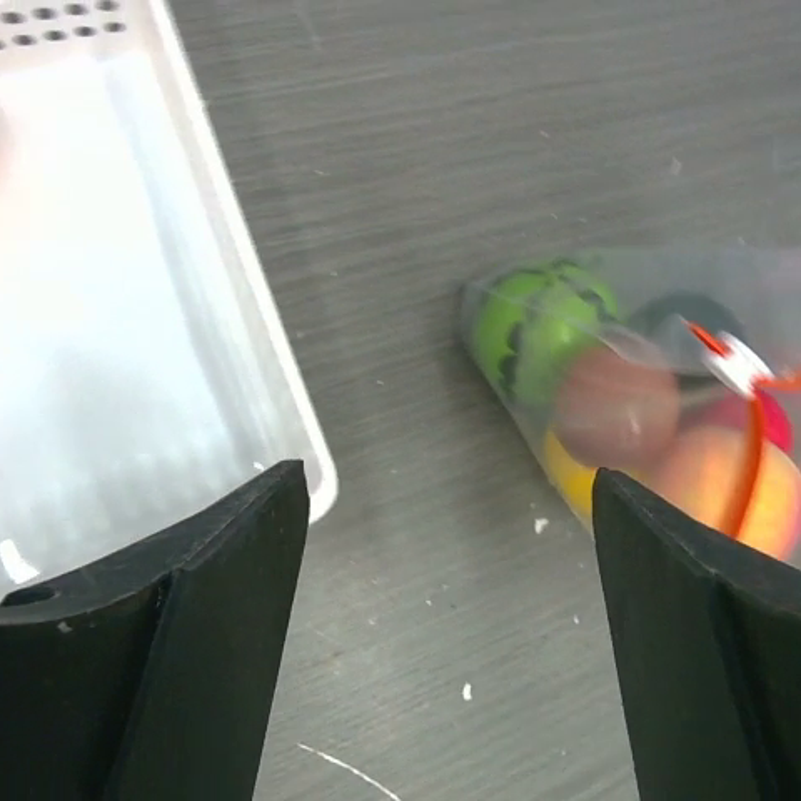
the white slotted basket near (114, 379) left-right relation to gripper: left
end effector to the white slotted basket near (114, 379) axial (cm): 14.8
